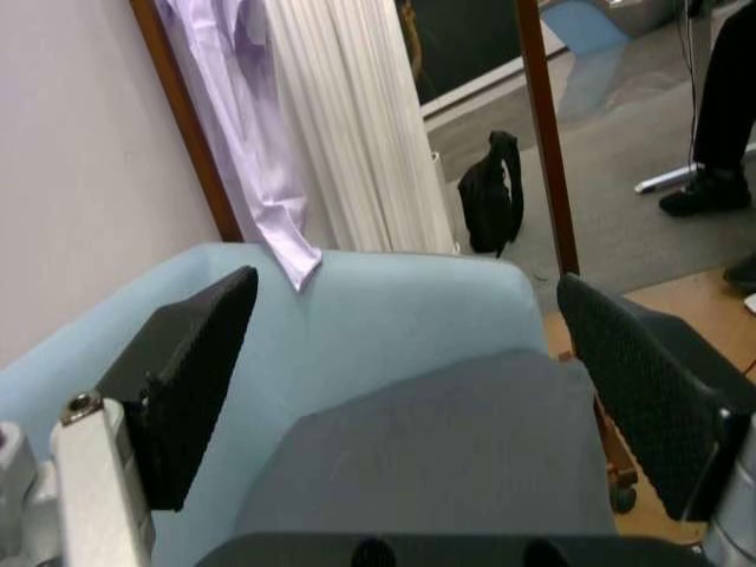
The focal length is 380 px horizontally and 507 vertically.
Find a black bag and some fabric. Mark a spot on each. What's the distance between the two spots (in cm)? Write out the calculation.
Black bag: at (491, 206), depth: about 188.3 cm
Fabric: at (728, 105), depth: about 126.4 cm
Difference across the image: about 62.4 cm
Depth difference = 188.3 - 126.4 = 61.9 cm
Total distance = sqrt(difference across the image^2 + depth difference^2) = sqrt(62.4^2 + 61.9^2) = 87.9 cm
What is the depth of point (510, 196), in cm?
188.2
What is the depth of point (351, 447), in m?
0.703
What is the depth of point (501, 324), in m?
0.664
